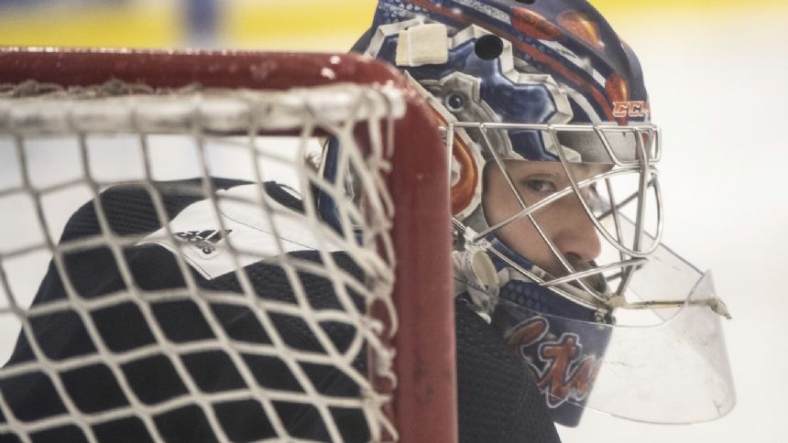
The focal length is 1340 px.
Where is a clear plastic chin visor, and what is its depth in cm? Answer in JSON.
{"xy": [634, 351], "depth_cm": 112.2}
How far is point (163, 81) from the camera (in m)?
0.802
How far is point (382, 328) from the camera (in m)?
0.792
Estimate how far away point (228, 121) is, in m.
0.758
